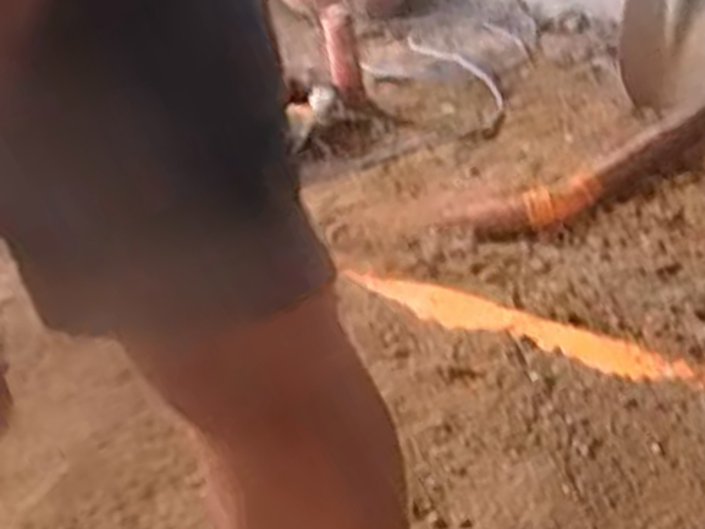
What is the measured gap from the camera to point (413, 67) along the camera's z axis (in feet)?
7.70

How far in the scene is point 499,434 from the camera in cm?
117.5

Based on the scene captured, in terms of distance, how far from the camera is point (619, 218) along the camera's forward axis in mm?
1586

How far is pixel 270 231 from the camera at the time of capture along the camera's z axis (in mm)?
509

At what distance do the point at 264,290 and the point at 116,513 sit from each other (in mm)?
713

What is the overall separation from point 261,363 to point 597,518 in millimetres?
618

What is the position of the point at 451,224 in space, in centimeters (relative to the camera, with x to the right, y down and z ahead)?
(16.1, -6.4, 165.5)

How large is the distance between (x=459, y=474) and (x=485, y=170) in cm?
83.8

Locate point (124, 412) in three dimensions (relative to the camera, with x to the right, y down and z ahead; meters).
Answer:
(-0.258, 0.178, 1.296)

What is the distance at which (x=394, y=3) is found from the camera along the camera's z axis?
2.81 m

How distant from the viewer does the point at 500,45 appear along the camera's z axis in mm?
2514

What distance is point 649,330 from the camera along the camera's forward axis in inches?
52.36

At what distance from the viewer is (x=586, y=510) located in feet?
3.37

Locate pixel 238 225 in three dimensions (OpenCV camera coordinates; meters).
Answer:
(-0.050, -0.017, 0.511)

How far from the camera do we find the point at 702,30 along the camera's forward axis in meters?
2.07

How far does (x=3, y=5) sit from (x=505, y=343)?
3.324 feet

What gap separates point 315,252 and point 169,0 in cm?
12.7
